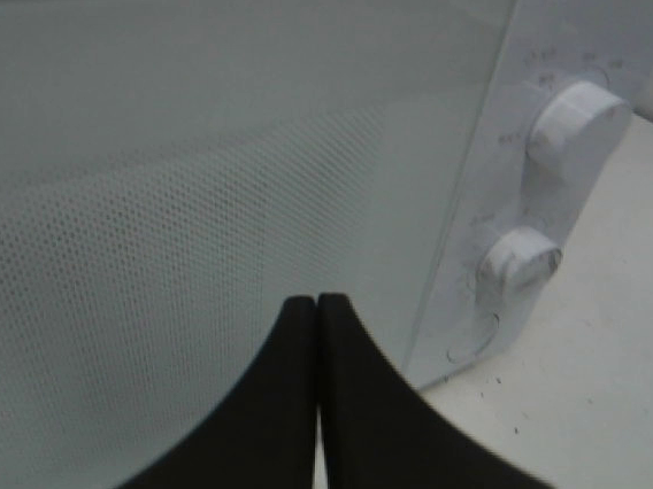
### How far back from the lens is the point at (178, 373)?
Depth: 198 mm.

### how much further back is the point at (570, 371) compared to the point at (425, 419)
That's about 282 mm.

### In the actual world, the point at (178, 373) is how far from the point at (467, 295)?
Best guess: 144 mm.

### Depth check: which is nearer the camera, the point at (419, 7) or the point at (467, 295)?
The point at (419, 7) sits closer.

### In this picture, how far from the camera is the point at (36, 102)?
Its depth is about 121 mm.

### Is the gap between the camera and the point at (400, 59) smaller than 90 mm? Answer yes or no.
no

